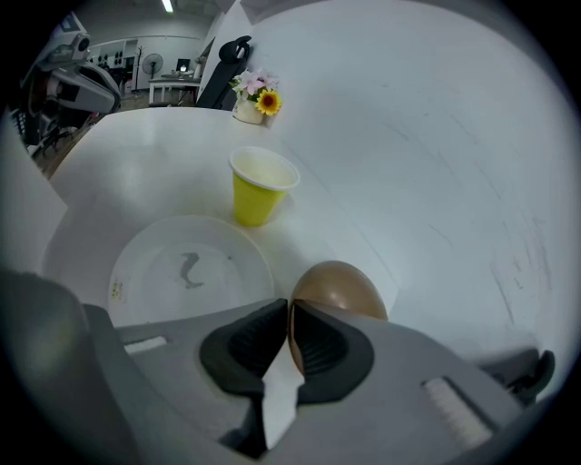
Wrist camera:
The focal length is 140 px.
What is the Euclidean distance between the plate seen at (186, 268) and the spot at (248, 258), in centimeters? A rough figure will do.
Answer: 7 cm
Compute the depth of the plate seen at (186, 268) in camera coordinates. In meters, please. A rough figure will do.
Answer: 0.11 m
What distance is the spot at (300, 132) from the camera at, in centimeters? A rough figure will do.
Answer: 36 cm
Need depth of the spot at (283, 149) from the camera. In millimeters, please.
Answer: 375 mm
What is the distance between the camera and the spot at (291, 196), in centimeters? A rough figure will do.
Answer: 26 cm
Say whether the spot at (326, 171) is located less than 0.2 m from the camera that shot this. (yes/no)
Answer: no
